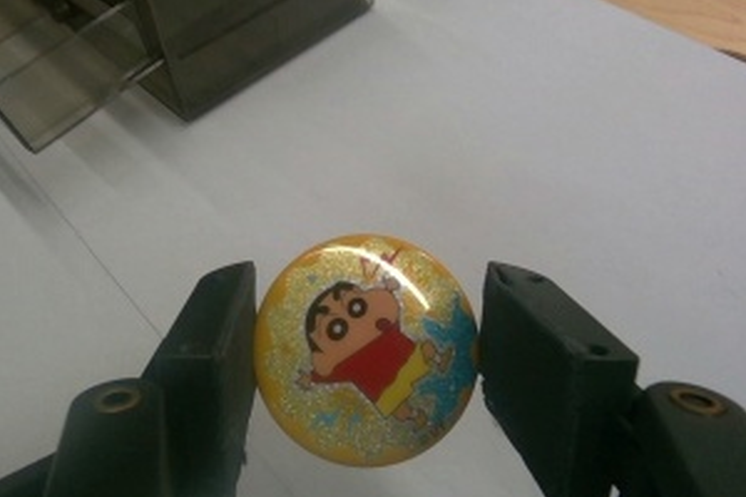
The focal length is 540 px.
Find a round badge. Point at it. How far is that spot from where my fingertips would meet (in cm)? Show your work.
Where the fingertips would meet: at (365, 306), depth ~ 11.2 cm
Round badge: at (364, 336), depth ~ 8.5 cm
Forward = object depth - fingertip depth = 8.5 - 11.2 = -2.7 cm
Right of the fingertips ~ -0.2 cm
Down from the fingertips ~ 0.3 cm
Distance = sqrt(forward**2 + right**2 + down**2) = sqrt((-2.7)**2 + (-0.2)**2 + 0.3**2) = 2.7 cm
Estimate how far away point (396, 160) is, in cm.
24.6
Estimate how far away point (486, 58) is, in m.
0.28
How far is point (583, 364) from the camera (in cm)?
6.8
